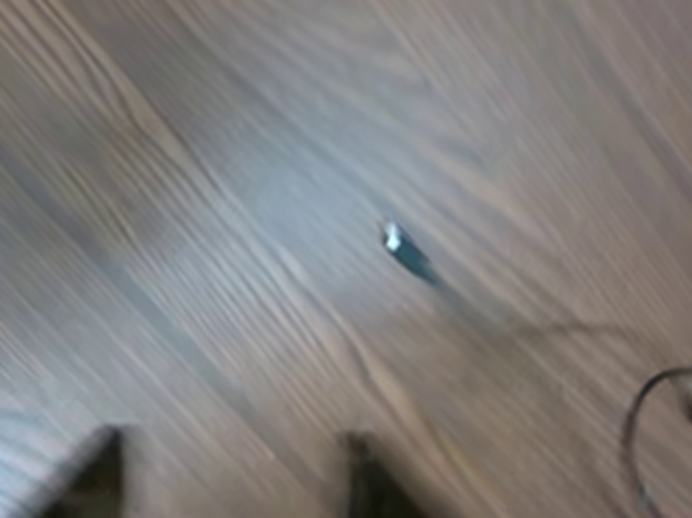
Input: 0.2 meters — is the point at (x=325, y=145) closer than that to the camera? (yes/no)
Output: no
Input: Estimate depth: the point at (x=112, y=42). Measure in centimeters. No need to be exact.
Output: Somewhere near 32 centimeters.
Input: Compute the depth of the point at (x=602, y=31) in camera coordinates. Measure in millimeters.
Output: Maybe 400 millimeters.
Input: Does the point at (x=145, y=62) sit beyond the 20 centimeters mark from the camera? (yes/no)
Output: yes
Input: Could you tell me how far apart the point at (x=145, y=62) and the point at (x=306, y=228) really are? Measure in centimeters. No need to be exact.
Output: It comes to 12 centimeters.
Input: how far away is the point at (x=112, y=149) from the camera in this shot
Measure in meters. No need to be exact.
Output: Approximately 0.34 meters.
